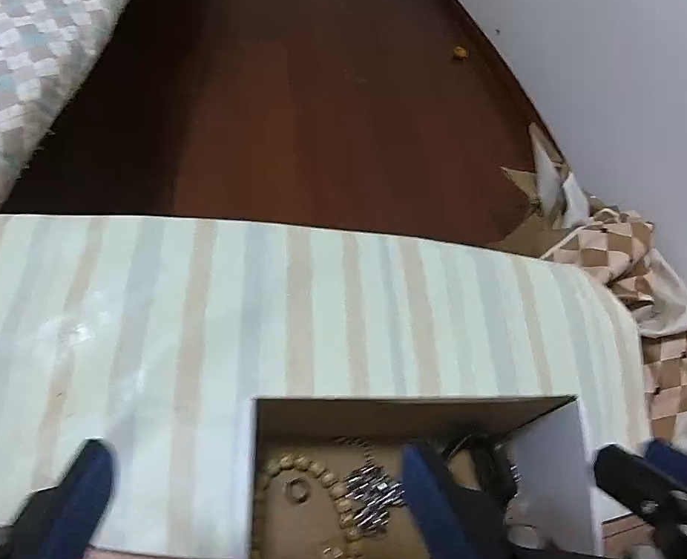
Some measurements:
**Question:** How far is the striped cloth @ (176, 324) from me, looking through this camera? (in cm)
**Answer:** 26.4 cm

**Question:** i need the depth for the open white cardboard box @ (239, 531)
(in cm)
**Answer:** 15.2 cm

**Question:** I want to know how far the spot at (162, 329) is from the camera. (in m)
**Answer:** 0.260 m

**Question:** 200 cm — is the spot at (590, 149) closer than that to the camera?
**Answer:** yes

